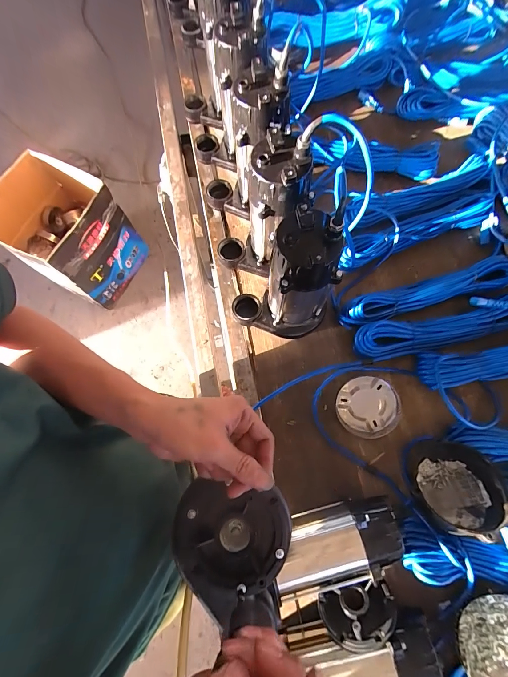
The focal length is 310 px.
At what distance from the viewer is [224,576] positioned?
0.969 ft

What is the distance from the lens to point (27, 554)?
22.2 cm

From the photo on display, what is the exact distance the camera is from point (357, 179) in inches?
28.85

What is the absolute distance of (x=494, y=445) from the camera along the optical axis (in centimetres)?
51.5

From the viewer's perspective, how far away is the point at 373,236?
0.644 metres

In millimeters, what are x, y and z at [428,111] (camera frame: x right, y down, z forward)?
(430, -561, 754)

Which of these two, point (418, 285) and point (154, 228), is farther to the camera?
point (154, 228)

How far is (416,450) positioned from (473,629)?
9.83 inches

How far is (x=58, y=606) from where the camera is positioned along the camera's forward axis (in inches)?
8.84

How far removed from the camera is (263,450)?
0.978 feet

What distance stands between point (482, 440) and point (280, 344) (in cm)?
38.6

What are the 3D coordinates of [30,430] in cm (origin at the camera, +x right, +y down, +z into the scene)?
(-19.0, 7.9, 26.0)

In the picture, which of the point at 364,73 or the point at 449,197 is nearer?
the point at 449,197

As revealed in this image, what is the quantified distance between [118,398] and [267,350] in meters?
0.369

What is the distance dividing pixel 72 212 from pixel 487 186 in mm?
1538

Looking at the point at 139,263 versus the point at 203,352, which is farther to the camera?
the point at 139,263

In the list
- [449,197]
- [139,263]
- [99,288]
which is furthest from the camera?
[139,263]

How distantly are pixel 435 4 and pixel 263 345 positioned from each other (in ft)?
3.768

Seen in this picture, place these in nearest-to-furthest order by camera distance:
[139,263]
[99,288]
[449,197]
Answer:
[449,197], [99,288], [139,263]

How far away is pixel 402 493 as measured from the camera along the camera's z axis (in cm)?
52.8

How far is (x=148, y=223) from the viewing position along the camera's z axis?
5.529 ft

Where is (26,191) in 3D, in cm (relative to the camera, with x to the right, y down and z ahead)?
(-96.8, -62.3, 129.7)

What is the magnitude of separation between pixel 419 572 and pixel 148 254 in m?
1.714
